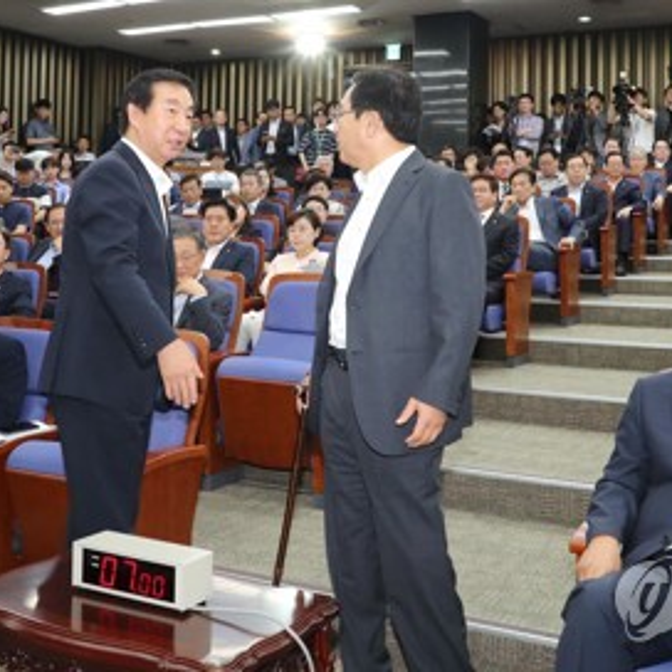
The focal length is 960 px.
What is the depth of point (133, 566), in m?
1.560
